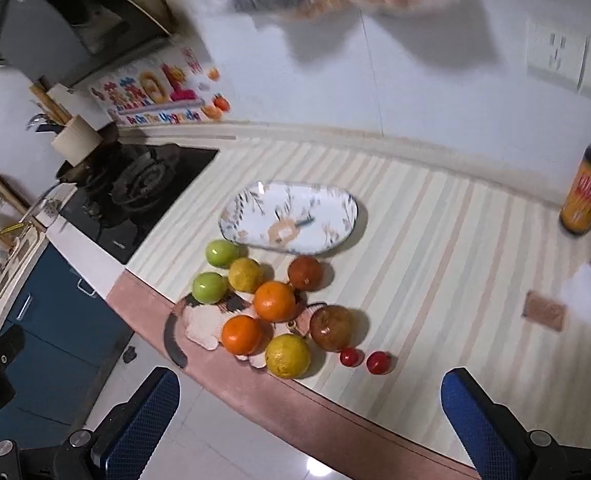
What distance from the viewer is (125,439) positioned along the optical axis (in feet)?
0.231

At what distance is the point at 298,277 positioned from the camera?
0.476 metres

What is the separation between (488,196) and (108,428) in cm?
62.9

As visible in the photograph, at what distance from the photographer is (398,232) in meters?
0.525

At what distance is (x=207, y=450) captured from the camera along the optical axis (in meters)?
1.078

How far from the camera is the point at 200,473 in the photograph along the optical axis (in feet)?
3.355

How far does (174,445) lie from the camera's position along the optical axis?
3.687ft

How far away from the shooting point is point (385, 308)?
0.451 meters

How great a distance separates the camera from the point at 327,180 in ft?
2.141

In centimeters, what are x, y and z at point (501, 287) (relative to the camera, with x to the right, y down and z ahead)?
(31.6, 6.4, 41.1)

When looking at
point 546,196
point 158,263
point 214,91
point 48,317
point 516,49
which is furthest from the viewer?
point 48,317

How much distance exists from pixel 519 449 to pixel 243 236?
580 millimetres

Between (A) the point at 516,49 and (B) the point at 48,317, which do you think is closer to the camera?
(A) the point at 516,49

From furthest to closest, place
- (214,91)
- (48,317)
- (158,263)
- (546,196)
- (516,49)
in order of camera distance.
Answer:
(48,317) → (214,91) → (158,263) → (546,196) → (516,49)

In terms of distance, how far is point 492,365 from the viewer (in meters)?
0.349

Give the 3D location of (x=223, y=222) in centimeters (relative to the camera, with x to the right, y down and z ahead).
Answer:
(-14.5, -3.8, 62.9)

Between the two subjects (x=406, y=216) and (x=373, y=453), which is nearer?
(x=373, y=453)

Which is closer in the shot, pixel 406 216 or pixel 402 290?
pixel 402 290

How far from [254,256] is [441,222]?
34.2 centimetres

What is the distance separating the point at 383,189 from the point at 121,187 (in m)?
0.740

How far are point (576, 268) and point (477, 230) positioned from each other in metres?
0.201

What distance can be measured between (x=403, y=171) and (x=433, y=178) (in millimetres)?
63

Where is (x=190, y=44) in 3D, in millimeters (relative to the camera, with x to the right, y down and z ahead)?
(-263, -494, 656)
